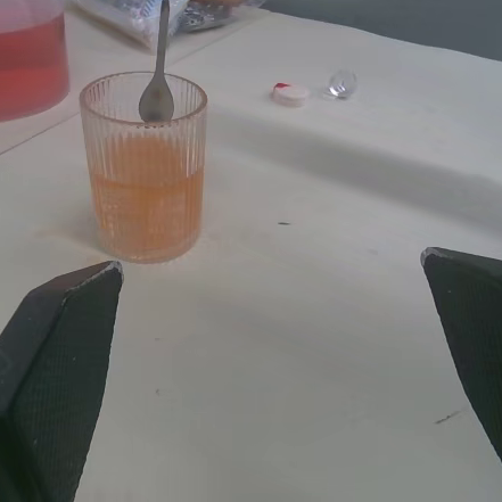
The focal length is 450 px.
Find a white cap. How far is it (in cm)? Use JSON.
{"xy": [286, 95], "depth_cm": 45.7}
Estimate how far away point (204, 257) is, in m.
0.279
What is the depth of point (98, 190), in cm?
24.8
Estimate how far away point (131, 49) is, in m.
0.541
